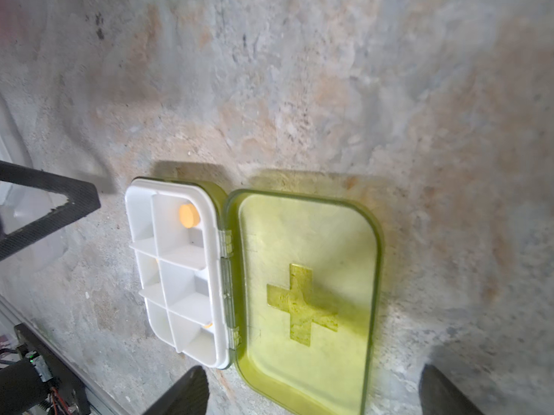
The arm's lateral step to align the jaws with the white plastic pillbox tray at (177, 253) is 0.072 metres left.
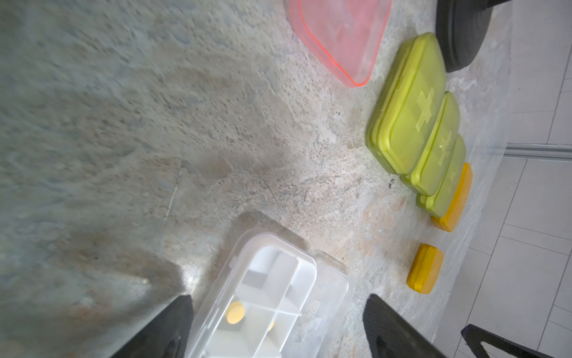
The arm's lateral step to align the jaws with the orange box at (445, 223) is 0.248 metres right.
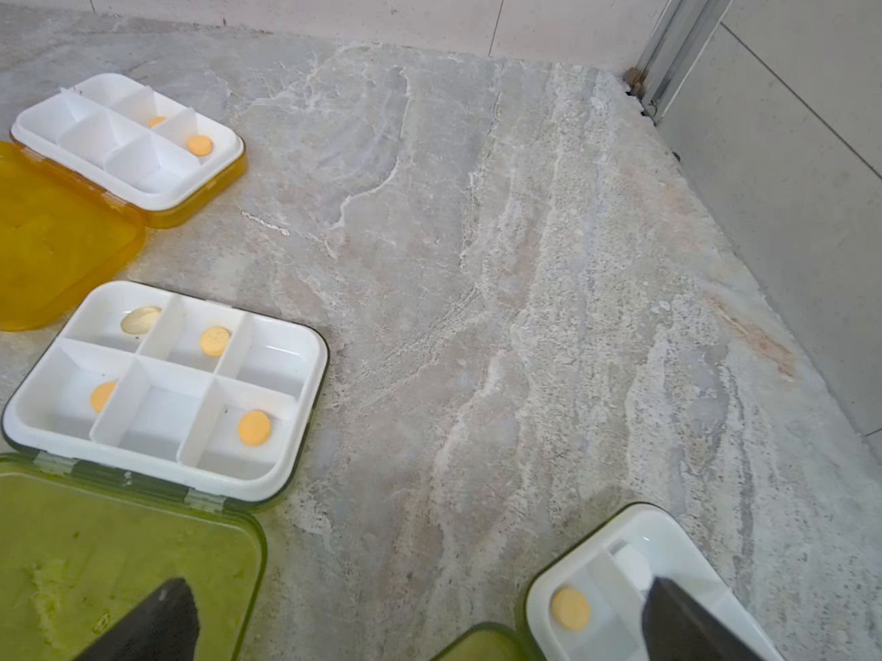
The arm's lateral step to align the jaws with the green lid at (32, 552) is 0.118 metres left.
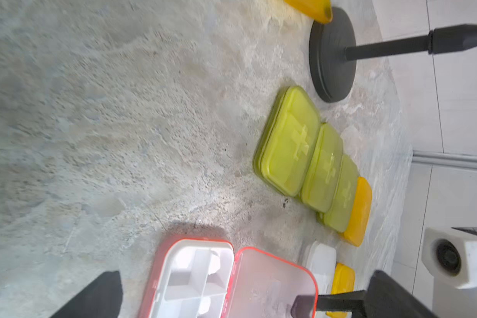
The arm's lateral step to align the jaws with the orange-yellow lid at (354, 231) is 0.169 metres right.
